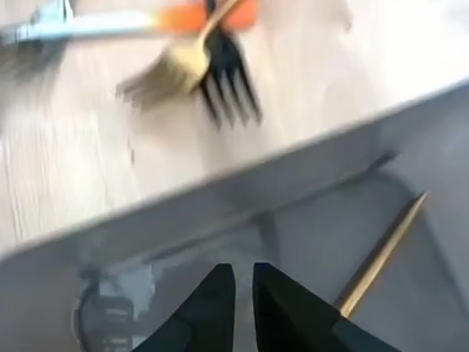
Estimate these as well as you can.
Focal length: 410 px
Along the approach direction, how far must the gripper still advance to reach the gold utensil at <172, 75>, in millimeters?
115 millimeters
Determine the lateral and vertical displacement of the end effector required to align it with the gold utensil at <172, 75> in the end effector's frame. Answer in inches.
left: 1.0 inches and up: 1.9 inches
